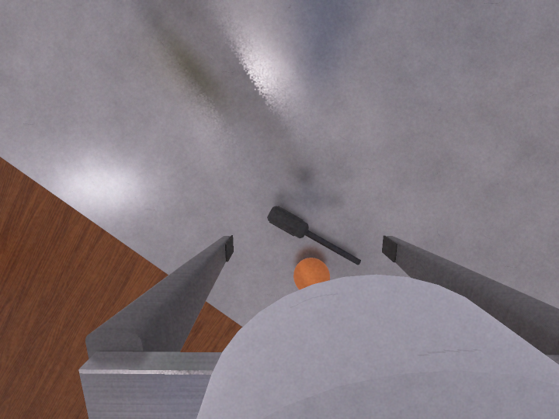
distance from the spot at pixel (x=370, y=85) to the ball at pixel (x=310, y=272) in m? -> 0.218
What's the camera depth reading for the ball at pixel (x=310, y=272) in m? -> 0.252
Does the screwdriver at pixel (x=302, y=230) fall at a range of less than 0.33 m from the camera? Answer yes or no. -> yes
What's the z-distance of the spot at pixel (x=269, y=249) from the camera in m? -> 0.294
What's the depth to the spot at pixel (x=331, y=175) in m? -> 0.273
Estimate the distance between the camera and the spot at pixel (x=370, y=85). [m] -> 0.254
